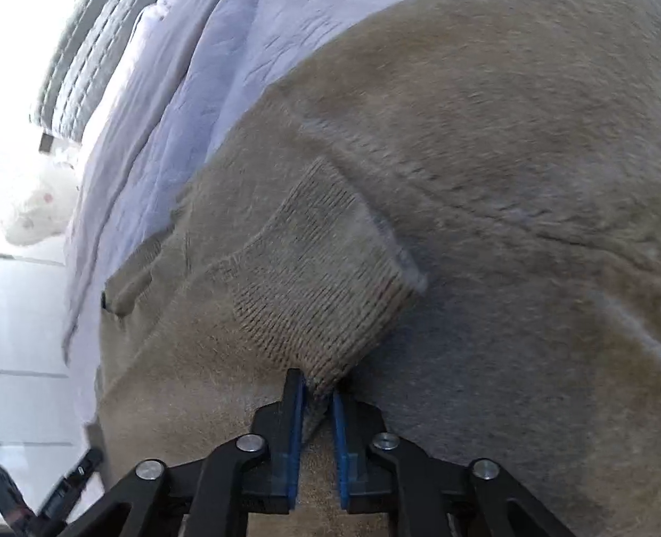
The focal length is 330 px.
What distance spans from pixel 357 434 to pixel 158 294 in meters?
0.180

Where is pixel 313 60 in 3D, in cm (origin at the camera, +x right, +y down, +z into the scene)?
(-0.8, -11.1, 14.9)

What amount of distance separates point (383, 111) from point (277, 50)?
14.3 cm

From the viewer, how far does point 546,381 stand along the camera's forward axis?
2.72 inches

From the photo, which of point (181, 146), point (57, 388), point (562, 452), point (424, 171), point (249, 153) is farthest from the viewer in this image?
point (57, 388)

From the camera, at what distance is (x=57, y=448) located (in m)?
0.940

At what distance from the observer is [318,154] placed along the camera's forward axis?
137mm

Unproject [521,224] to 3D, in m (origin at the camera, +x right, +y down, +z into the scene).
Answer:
(0.053, -0.013, 0.080)

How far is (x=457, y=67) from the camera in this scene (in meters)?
0.098

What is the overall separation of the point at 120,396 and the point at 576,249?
32.1 centimetres

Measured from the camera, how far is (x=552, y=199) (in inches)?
2.92

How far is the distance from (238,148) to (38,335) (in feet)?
5.789

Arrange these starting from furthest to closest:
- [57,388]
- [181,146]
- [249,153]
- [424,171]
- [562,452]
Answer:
[57,388] > [181,146] > [249,153] > [424,171] > [562,452]

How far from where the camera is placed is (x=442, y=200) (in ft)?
0.323

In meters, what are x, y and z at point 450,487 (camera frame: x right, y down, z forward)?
(0.029, 0.051, 0.062)

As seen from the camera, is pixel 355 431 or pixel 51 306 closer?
pixel 355 431

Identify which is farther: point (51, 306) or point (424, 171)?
point (51, 306)

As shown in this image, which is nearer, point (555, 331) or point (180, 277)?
point (555, 331)

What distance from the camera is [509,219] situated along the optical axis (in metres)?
0.083

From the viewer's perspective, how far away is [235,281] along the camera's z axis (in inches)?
5.98

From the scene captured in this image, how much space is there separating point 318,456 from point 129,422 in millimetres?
202

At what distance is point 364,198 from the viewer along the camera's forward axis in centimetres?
11.7

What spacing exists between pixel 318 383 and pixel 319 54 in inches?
6.24
